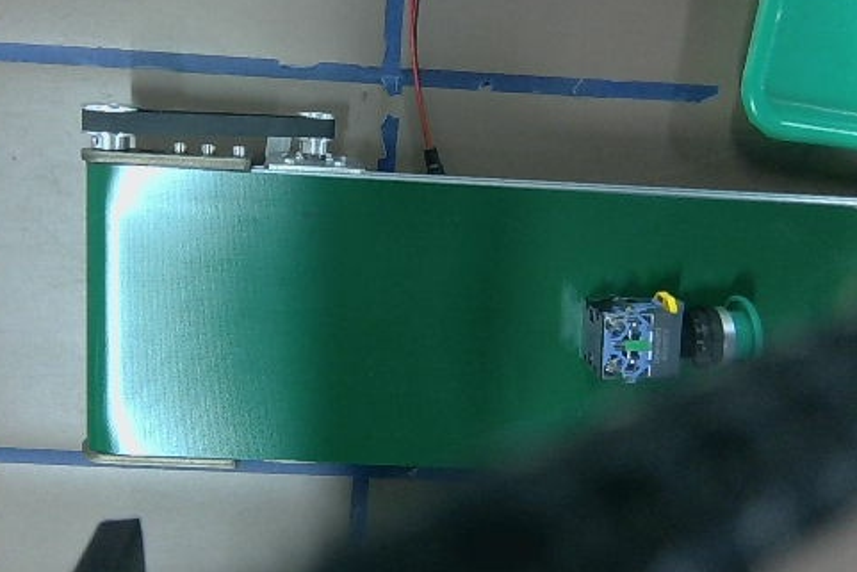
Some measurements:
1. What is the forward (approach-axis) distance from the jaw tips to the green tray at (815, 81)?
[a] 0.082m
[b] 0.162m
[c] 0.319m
c
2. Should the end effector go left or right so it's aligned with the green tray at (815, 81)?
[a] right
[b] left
a
